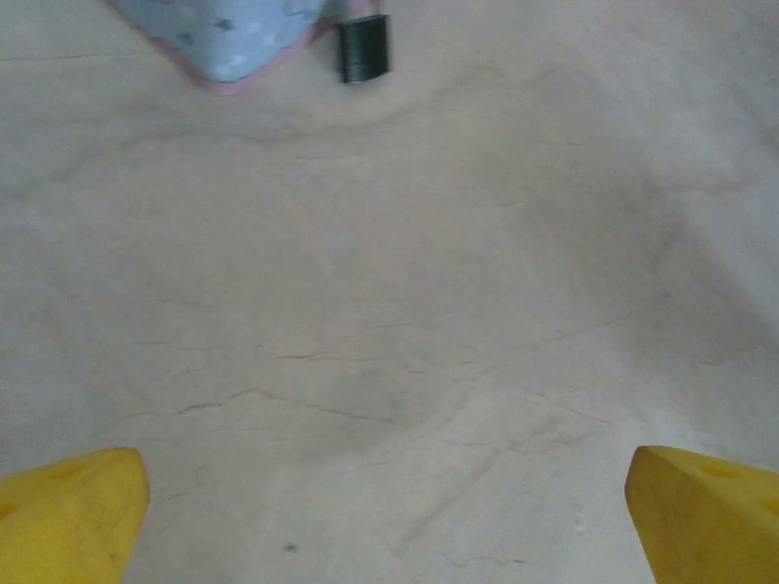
Q: Please give the three-axis offset from the jaws to the pale blue tin at (231, 37). In cm, please. Just the number. Use signs: + is right and down and forward.
A: (-6.3, -8.2, 15.4)
